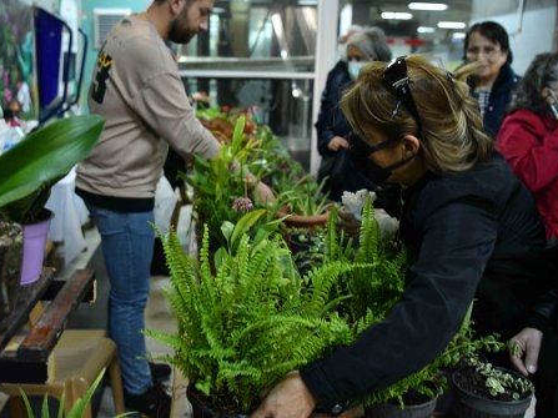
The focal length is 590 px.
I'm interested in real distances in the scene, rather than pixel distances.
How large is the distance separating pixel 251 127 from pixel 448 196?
2.51 metres

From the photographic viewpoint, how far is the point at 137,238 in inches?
83.1

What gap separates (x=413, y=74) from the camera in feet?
3.61

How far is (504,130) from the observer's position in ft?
8.07

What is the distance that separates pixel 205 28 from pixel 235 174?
23.0 inches

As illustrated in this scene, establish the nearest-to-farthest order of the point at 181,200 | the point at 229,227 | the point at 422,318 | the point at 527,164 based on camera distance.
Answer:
the point at 422,318 → the point at 229,227 → the point at 527,164 → the point at 181,200

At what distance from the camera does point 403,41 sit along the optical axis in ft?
19.1

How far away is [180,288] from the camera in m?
0.98

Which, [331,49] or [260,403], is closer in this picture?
[260,403]

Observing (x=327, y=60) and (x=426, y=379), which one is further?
(x=327, y=60)

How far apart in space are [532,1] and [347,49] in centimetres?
297

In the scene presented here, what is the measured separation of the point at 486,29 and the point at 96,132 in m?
2.69

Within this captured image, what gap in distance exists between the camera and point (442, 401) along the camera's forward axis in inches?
45.0

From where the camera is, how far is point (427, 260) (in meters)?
0.99

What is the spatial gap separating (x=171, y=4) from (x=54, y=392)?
1350 millimetres

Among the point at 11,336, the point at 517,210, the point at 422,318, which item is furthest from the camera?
the point at 517,210

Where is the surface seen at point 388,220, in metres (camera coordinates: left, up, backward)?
(-0.24, -0.02, -1.33)

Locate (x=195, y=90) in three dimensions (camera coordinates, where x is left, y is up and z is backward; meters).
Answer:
(0.83, 1.17, -5.73)

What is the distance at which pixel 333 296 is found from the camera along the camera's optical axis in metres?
1.20

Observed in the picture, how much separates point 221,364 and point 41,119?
13.0ft

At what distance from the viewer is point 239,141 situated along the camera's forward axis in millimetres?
2117

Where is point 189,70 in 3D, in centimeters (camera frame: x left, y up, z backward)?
(87, 134, -562)
